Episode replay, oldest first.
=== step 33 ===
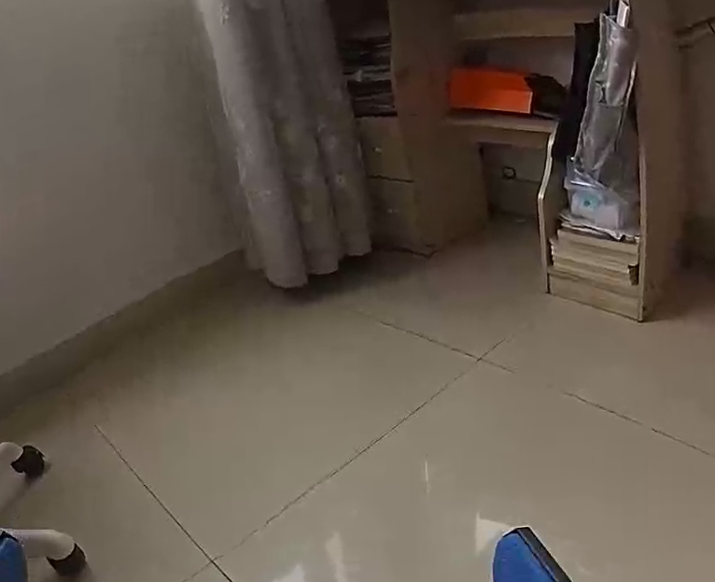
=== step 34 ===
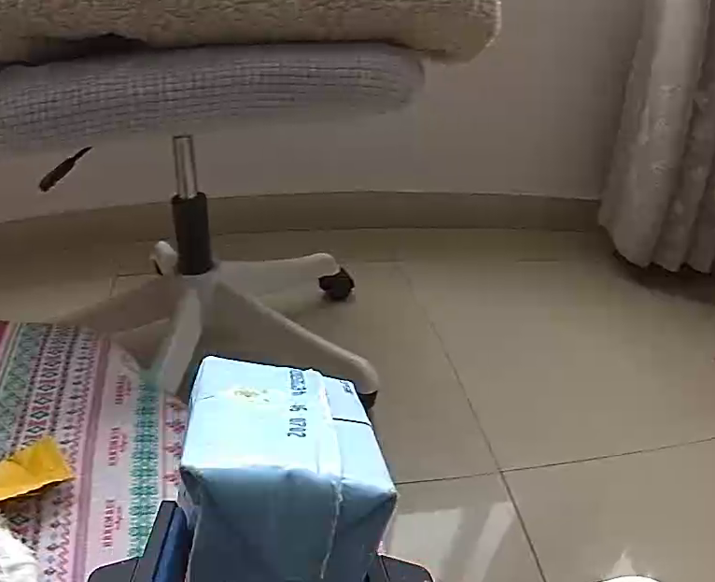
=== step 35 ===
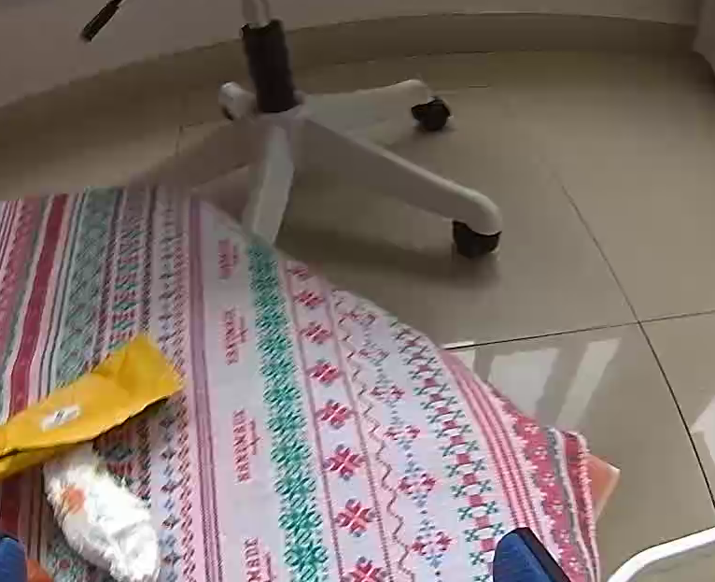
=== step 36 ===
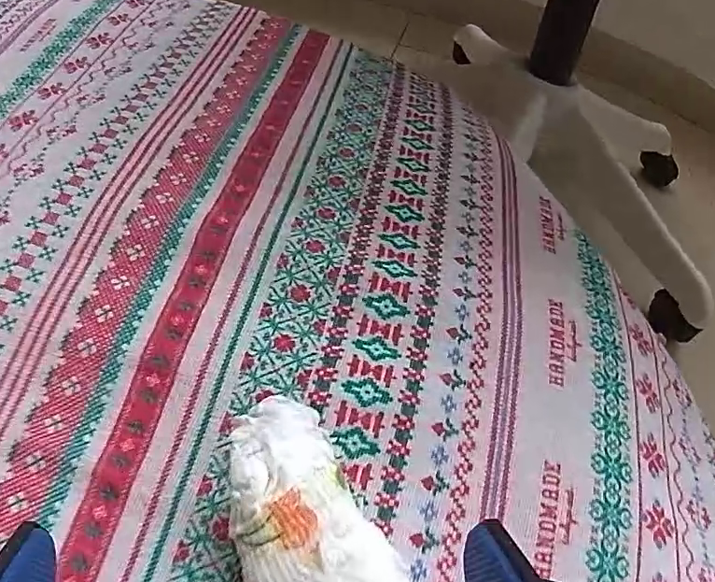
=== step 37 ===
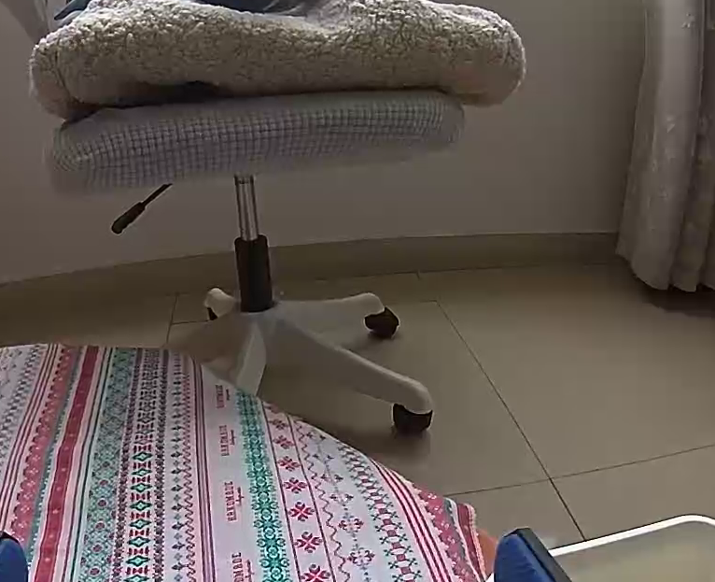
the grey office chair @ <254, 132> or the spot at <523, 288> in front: The grey office chair @ <254, 132>
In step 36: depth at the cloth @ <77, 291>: 195mm
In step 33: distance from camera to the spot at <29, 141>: 1112mm
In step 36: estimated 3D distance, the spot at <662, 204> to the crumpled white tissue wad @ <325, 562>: 815mm
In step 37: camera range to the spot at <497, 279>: 1419mm
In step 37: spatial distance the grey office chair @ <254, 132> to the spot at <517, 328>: 820mm
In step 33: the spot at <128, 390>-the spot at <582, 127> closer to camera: The spot at <582, 127>
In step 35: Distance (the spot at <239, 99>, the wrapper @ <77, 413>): 714mm
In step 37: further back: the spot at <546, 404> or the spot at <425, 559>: The spot at <546, 404>
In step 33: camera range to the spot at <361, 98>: 1383mm
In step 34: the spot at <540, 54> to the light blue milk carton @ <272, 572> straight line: 1381mm
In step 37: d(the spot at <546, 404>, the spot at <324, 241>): 675mm
